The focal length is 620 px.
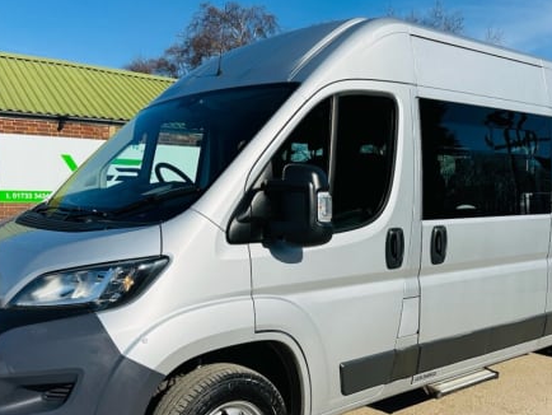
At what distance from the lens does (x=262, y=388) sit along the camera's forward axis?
305 centimetres

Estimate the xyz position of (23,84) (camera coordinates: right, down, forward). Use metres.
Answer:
(-5.00, -2.42, 12.74)

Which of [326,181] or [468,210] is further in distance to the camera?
[468,210]

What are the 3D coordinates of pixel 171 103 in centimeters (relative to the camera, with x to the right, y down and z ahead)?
(-67, -66, 405)

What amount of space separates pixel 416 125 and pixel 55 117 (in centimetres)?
973

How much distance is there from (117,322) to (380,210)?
1.62 m

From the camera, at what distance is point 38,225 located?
329 cm

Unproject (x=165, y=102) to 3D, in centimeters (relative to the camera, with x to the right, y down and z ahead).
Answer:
(-71, -67, 411)

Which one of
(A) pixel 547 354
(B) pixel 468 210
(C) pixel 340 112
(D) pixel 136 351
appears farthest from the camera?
(A) pixel 547 354

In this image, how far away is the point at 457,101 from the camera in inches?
159

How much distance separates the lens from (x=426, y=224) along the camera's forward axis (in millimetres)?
3738

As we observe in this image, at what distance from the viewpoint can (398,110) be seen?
3669mm

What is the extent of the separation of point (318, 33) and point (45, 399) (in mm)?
2483

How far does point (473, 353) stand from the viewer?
415 cm

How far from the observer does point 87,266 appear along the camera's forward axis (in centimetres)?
269

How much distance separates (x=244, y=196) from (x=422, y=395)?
2.69m

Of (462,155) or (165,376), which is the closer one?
(165,376)

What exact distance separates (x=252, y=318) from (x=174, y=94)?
70.5 inches

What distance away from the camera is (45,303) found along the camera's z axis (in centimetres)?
268

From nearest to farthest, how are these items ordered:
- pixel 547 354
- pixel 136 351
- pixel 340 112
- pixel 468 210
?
1. pixel 136 351
2. pixel 340 112
3. pixel 468 210
4. pixel 547 354

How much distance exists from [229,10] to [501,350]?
144ft

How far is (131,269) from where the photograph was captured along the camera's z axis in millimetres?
2689
